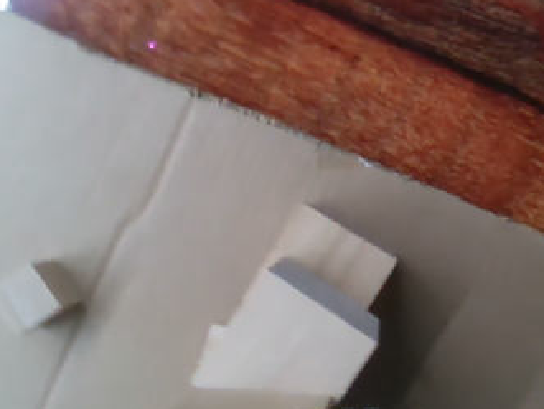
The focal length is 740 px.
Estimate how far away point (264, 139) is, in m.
0.44
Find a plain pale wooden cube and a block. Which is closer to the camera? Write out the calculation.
Plain pale wooden cube: pixel (299, 340), depth ≈ 32.5 cm
Block: pixel (35, 294), depth ≈ 41.4 cm
Compare the depths: 32.5 < 41.4
Closer to the camera: plain pale wooden cube
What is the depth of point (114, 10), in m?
0.45
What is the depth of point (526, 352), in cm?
44.3
